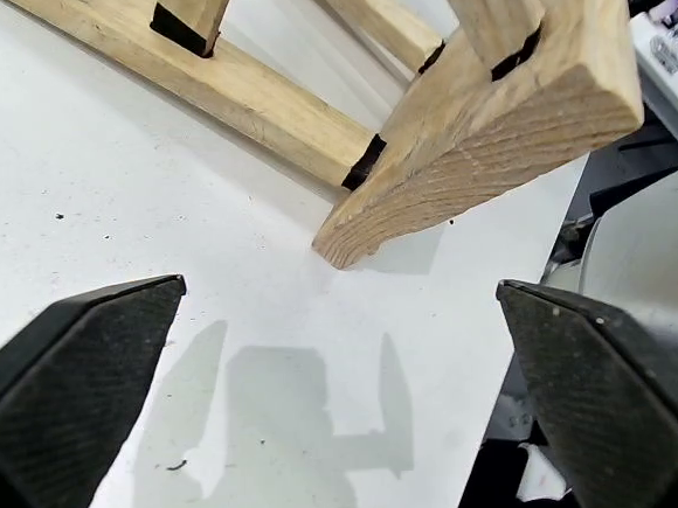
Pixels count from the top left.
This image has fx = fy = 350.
the surface at <375, 374> depth - 175 mm.
range the surface at <375, 374> to the surface at <184, 381> - 88 mm.
farther of the surface at <361, 399> and the surface at <184, 381> - The surface at <361, 399>.
Distance (the surface at <117, 342>, the surface at <83, 502>) - 29 mm.
